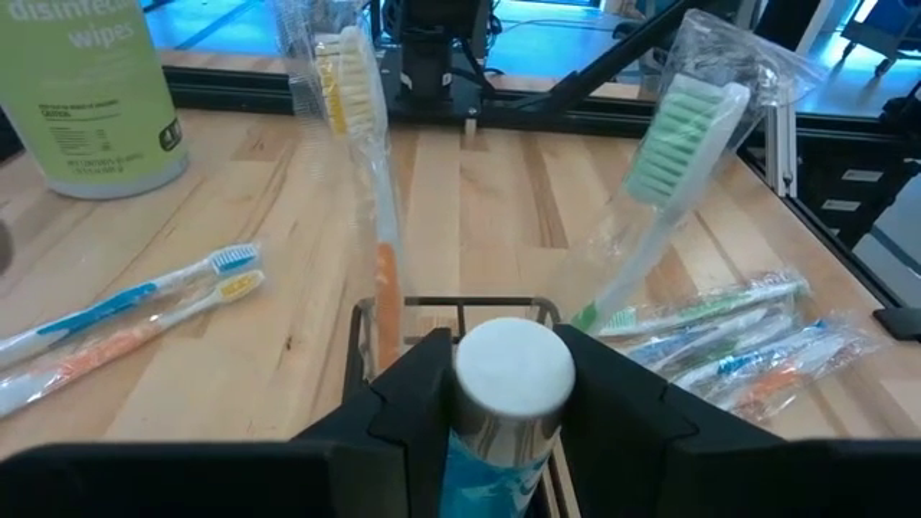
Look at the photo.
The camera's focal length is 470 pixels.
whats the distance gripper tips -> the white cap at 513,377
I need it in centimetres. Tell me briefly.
roughly 2.4 centimetres
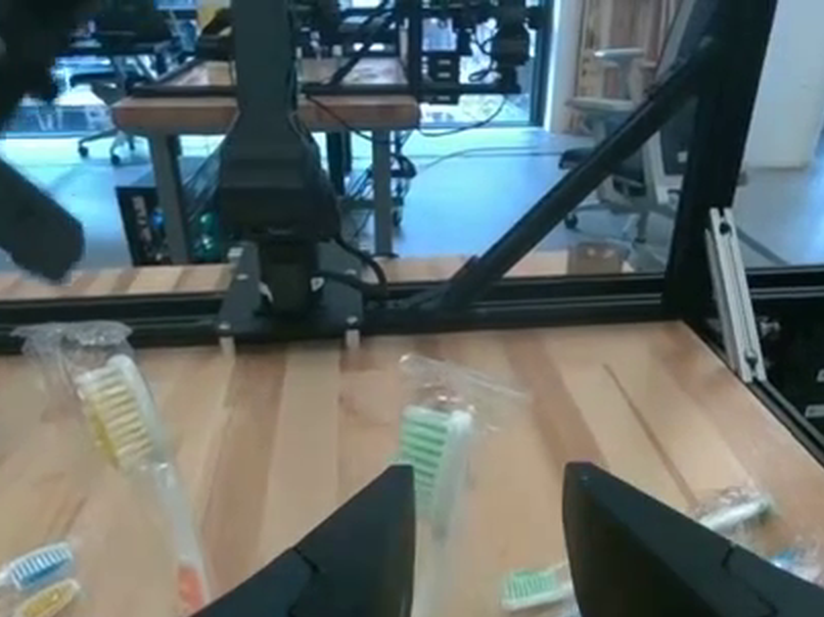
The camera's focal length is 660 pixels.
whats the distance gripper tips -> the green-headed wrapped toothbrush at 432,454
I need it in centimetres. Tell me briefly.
roughly 4.0 centimetres
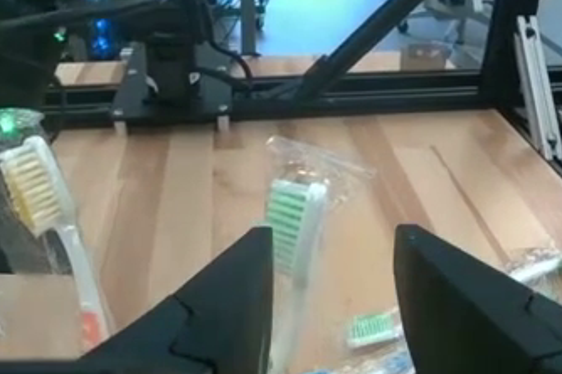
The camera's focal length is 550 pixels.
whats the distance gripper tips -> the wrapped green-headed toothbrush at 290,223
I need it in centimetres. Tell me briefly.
roughly 4.1 centimetres
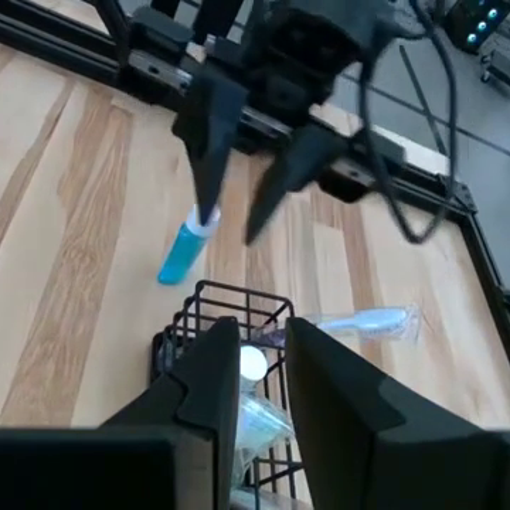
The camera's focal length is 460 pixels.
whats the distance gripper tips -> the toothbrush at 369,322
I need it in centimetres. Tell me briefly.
roughly 19.4 centimetres
